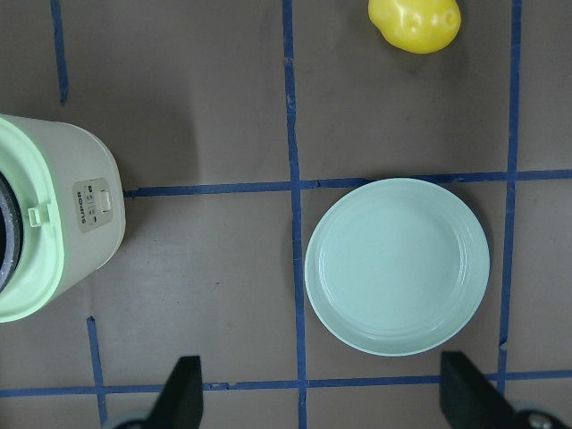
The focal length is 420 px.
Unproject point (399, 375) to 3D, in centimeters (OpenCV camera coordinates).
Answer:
(13.4, 19.4, 50.0)

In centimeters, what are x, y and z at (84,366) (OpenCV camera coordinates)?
(-24.7, 18.5, 50.3)

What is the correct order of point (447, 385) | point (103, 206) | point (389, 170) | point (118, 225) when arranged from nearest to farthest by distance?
1. point (447, 385)
2. point (103, 206)
3. point (118, 225)
4. point (389, 170)

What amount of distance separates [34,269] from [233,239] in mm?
206

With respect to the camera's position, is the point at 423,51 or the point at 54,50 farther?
the point at 54,50

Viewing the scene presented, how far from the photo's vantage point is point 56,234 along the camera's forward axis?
31.5cm

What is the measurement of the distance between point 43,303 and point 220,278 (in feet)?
0.64

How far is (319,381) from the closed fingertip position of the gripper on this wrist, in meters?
0.37

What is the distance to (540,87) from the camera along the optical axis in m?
0.45

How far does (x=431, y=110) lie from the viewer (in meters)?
0.45

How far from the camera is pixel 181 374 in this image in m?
0.13

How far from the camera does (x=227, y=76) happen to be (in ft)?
1.47

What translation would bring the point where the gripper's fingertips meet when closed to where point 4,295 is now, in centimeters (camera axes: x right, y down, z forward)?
(-23.2, 0.5, 16.1)

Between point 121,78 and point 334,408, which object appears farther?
point 334,408

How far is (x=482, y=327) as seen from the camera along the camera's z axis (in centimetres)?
48.9

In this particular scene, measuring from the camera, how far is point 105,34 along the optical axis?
44.2cm

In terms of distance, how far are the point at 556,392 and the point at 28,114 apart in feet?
2.28

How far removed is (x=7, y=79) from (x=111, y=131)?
4.91 inches

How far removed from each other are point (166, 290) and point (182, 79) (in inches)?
9.39

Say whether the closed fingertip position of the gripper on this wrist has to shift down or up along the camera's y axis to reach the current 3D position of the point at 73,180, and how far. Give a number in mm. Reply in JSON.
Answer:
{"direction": "up", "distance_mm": 86}

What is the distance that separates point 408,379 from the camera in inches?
19.70

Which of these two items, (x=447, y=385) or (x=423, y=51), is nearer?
(x=447, y=385)

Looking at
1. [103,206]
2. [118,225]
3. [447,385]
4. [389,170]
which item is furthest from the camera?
[389,170]

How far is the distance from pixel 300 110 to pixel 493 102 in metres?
0.21

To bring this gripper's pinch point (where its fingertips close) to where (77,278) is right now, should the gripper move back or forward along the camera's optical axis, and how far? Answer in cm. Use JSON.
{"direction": "forward", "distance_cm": 20.1}

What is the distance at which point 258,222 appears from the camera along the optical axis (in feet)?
1.55

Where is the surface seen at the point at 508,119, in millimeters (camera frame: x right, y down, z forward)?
(240, -104, 451)
